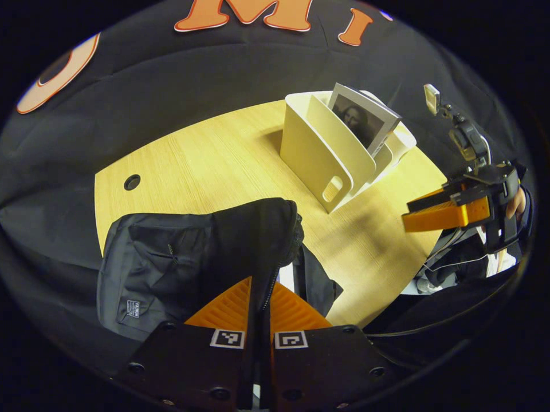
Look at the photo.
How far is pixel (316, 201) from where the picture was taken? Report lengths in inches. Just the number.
16.0
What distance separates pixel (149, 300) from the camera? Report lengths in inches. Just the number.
7.9
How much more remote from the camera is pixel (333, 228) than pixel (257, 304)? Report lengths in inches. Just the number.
11.3
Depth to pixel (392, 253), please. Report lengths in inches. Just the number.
14.4
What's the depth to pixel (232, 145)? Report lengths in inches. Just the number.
17.4
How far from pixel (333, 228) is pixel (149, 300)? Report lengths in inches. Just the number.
15.3
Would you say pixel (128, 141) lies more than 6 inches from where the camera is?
yes
